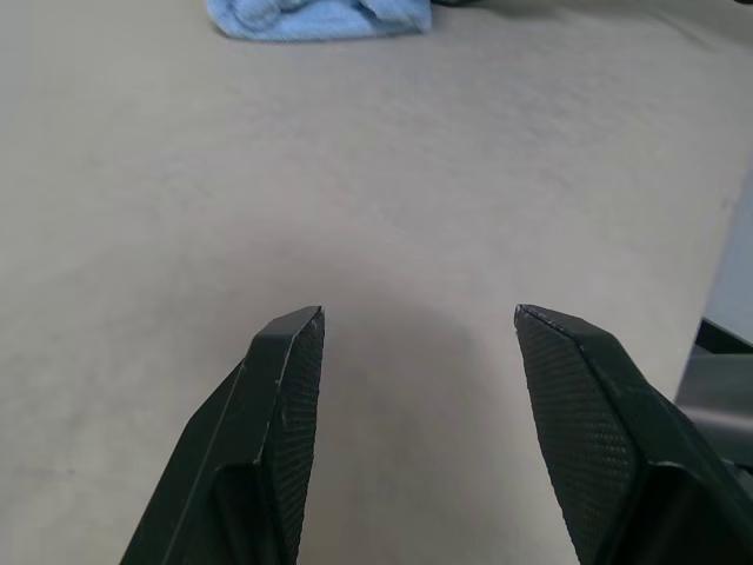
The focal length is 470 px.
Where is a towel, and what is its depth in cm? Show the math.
Pixel: (319, 18)
Edge pixels: (213, 20), (431, 20)
Apparent size = 431 - 213 = 218 px
Real size ≈ 12.0 cm
Distance from the camera = focal length · real size / apparent size = 470 · 12.0 / 218 = 25.9 cm
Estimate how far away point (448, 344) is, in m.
0.149
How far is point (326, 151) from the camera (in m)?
0.204
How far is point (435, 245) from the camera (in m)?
0.176
